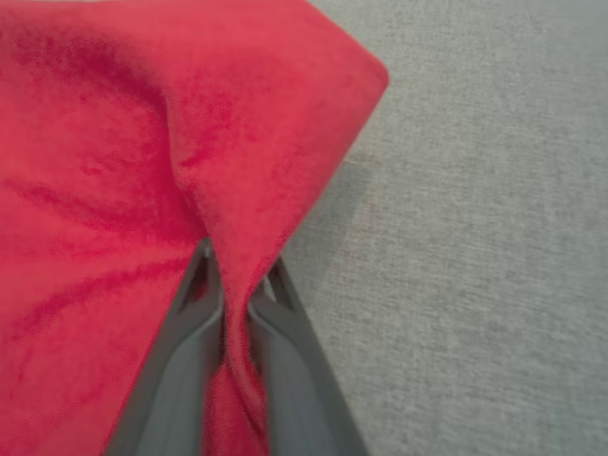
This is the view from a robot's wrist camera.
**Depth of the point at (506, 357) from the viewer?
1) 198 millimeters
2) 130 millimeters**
2)

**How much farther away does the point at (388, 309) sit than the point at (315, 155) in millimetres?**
25 millimeters

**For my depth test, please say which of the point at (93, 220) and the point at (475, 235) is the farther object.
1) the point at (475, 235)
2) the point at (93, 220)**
1)

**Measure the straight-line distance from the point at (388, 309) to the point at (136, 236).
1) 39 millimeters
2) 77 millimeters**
2)

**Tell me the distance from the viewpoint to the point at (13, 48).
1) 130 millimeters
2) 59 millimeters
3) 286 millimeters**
1)

